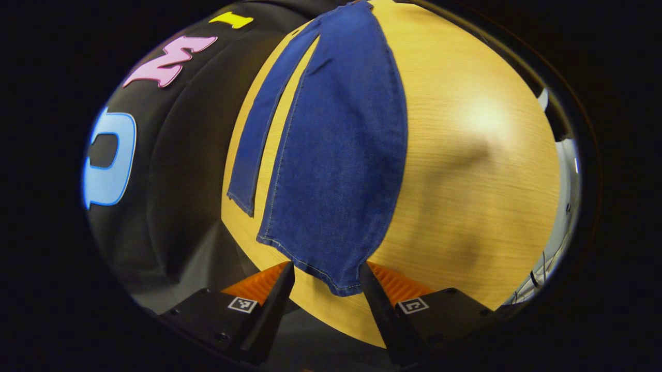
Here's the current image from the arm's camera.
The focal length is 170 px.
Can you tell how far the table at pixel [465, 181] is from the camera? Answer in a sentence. The table at pixel [465, 181] sits 9.0 cm from the camera.
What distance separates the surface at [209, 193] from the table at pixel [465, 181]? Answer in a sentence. The straight-line distance between the surface at [209, 193] and the table at pixel [465, 181] is 67.7 cm.
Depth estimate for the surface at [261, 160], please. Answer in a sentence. From the lens, the surface at [261, 160] is about 30.4 cm away.
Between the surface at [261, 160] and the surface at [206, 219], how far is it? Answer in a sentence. As the crow flies, the surface at [206, 219] to the surface at [261, 160] is 42.7 cm.
